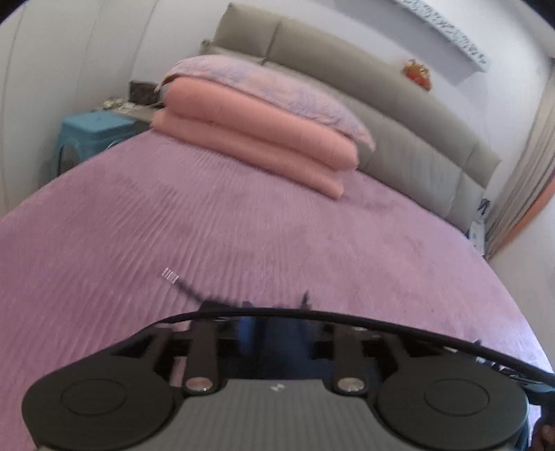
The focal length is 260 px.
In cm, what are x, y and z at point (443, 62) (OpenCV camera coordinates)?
(104.5, -114.3, 103.7)

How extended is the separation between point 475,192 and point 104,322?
185.2 cm

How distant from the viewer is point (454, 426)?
0.121 ft

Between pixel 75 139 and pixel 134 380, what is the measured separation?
3.534ft

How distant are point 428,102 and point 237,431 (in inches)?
60.60

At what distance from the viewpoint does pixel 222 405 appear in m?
0.052

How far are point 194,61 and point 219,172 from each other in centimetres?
43.8

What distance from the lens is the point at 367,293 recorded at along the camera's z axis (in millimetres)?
424

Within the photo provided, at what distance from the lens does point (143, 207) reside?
36.8 centimetres

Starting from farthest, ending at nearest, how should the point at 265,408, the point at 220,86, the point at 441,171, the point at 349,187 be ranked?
the point at 441,171 → the point at 349,187 → the point at 220,86 → the point at 265,408

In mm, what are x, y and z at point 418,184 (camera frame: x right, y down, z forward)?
(781, -343, 1233)

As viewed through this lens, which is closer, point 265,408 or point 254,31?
point 265,408

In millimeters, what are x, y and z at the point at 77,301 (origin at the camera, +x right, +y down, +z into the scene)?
(-203, 56, 205)

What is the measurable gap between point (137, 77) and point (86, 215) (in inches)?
56.05

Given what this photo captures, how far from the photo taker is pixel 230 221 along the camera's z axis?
0.433 m

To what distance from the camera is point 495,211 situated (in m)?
1.503

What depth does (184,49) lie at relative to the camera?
3.558 ft

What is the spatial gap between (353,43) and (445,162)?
859mm

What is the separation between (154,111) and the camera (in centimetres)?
111.2

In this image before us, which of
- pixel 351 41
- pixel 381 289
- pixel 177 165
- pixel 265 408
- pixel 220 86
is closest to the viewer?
pixel 265 408

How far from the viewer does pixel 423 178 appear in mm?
1221

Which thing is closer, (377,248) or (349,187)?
(377,248)

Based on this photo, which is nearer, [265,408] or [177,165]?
[265,408]
